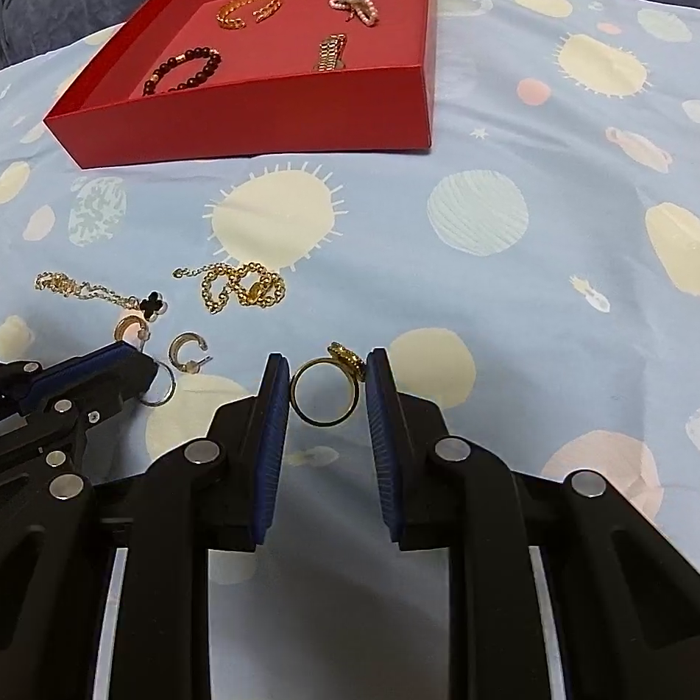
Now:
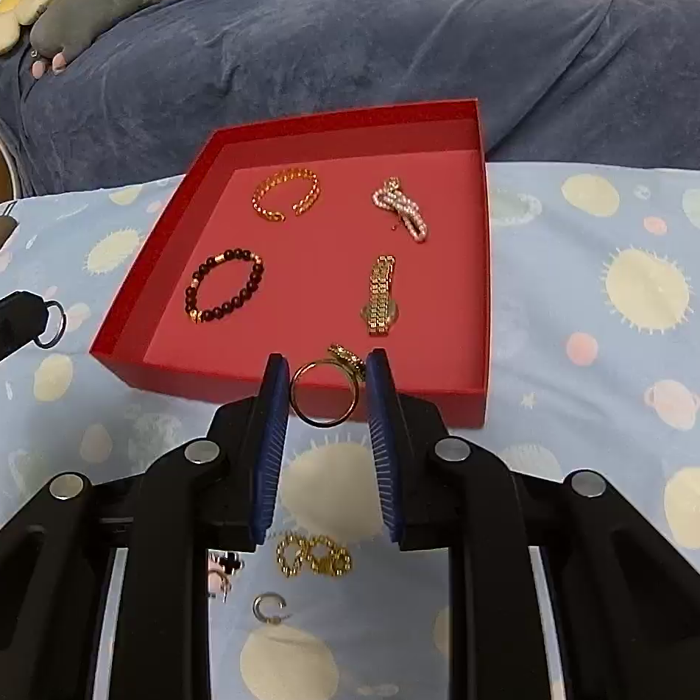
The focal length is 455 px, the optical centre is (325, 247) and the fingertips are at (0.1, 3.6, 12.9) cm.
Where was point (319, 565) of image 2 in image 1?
[248, 295]
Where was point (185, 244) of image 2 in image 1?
[150, 52]
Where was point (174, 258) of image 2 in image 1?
[139, 60]
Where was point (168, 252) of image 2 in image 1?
[133, 51]
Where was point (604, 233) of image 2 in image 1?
[556, 26]
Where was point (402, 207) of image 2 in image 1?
out of view
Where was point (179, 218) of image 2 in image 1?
[146, 26]
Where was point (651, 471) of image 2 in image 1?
[626, 198]
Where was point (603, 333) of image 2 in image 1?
[557, 87]
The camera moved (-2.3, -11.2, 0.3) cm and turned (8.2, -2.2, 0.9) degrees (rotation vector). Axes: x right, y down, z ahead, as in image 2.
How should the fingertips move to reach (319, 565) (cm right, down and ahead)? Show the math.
Same point in image 1: (248, 295)
Lens distortion: too large to triangulate
Depth by eye ≈ 18.9 cm
Right of the camera ≈ -0.3 cm
Down from the camera ≈ 16.1 cm
From the fingertips = (right, down, depth) - fingertips = (-0.3, 16.1, 18.9) - (0.1, 3.6, 12.9) = (-0.4, 12.5, 6.0) cm
If I closed now, would that point be between the fingertips? no
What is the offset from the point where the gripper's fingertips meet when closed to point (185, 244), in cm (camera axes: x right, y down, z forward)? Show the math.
Same point in image 1: (150, 52)
Lens distortion: too large to triangulate
Depth by eye ≈ 36.6 cm
Right of the camera ≈ -11.7 cm
Down from the camera ≈ -0.3 cm
From the fingertips = (right, down, depth) - fingertips = (-11.7, -0.3, 36.6) - (0.1, 3.6, 12.9) = (-11.8, -3.9, 23.7) cm
If I closed now, would that point be between the fingertips? no
